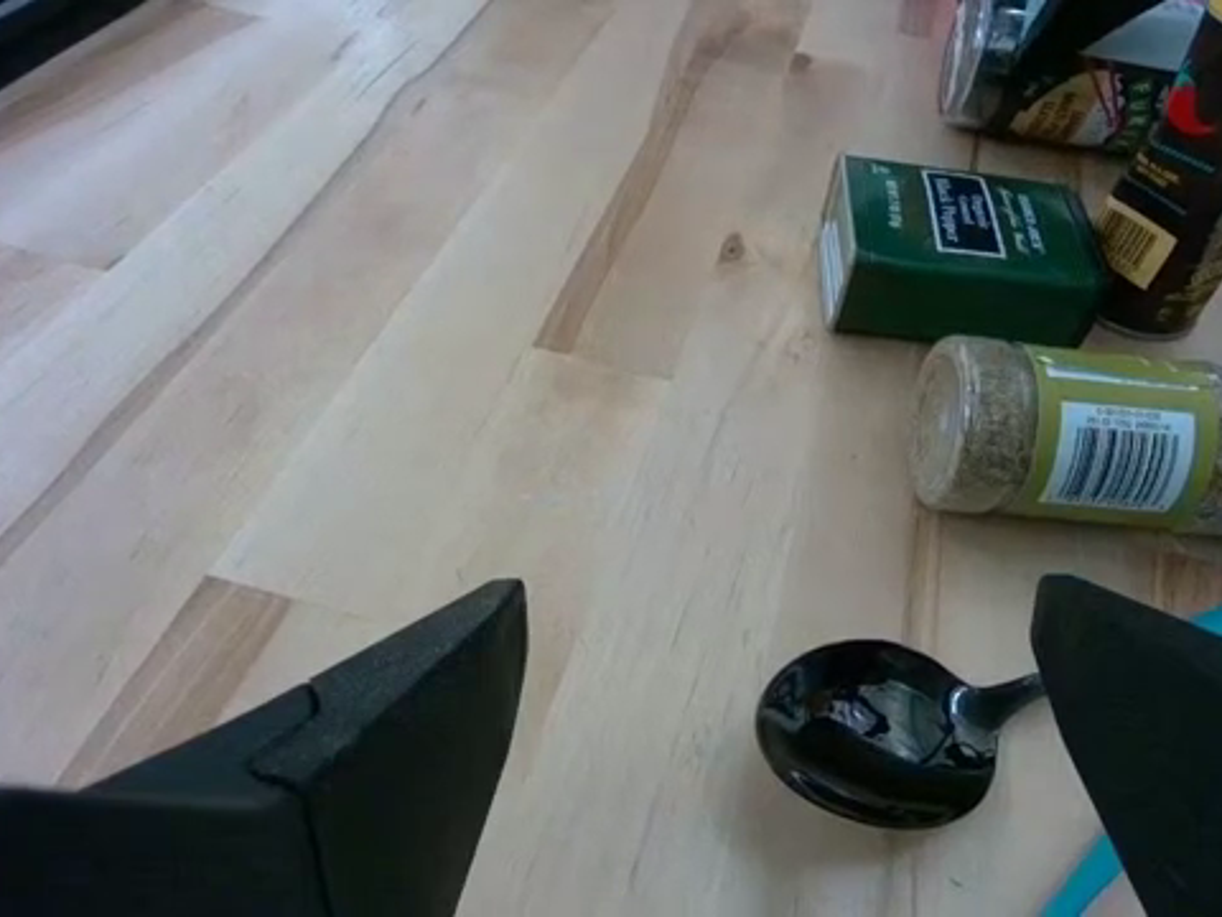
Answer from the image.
### Is the strip of image to the left of the herb jar wider than the strip to its right?
yes

### Poking the herb jar so it moves away from the image's vertical centre line: right or left side?
left

